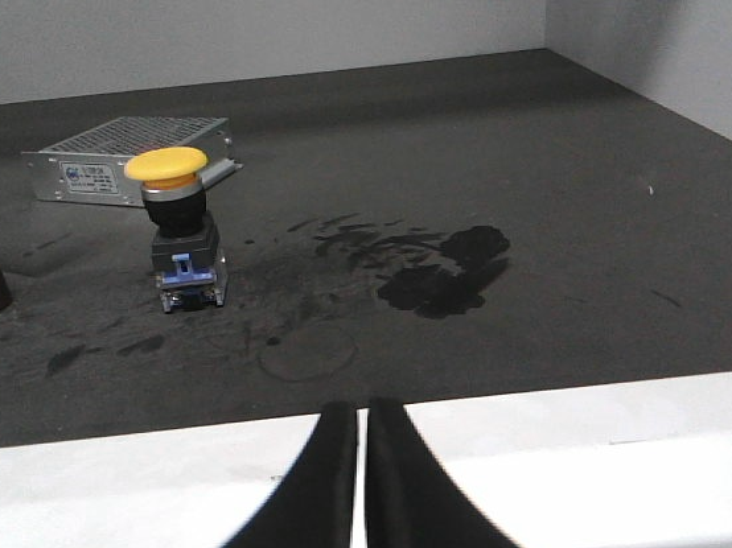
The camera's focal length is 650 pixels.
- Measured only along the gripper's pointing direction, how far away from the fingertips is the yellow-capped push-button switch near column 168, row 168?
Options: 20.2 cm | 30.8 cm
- 20.2 cm
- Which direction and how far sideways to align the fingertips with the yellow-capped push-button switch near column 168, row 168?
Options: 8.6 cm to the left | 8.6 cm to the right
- 8.6 cm to the left
